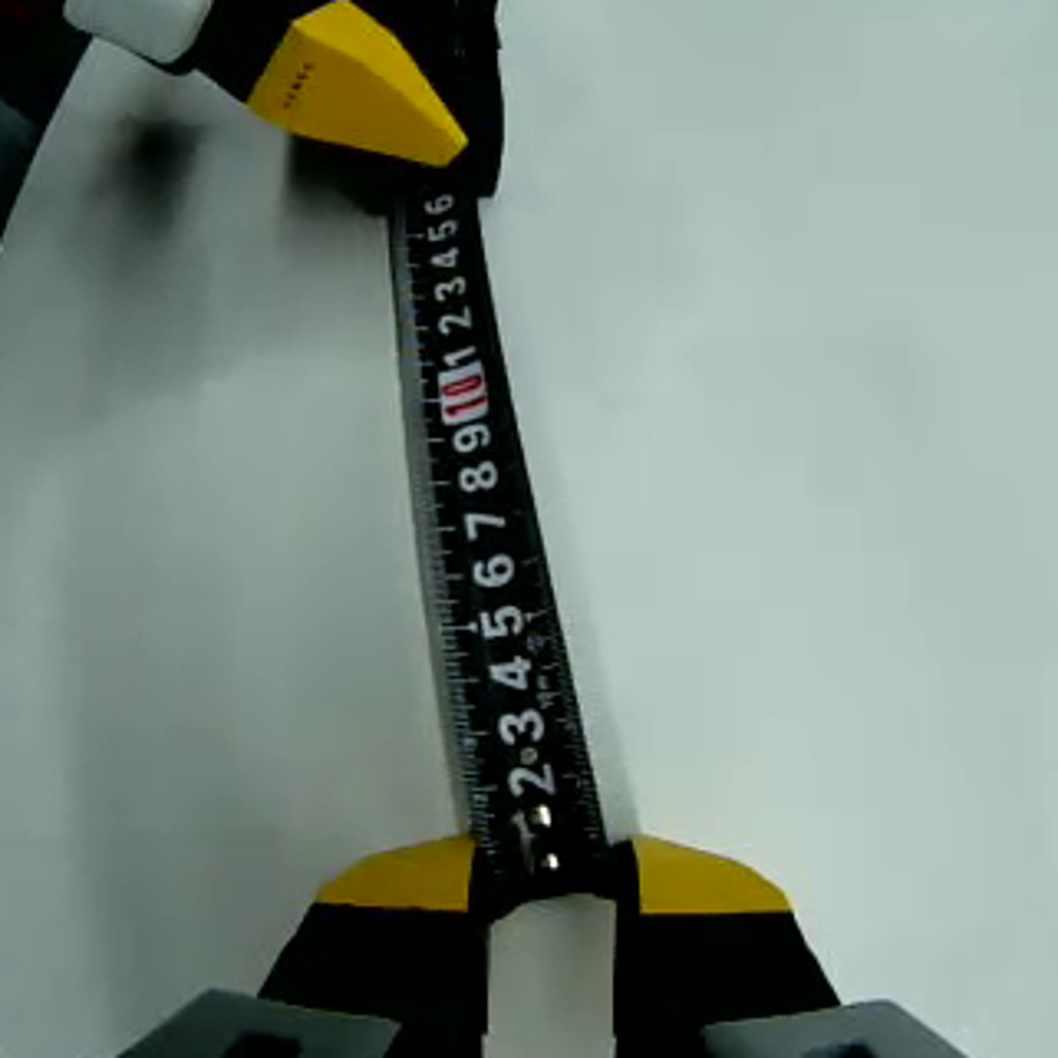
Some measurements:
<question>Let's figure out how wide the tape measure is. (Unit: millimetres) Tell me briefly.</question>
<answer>Looks like 21 mm.</answer>
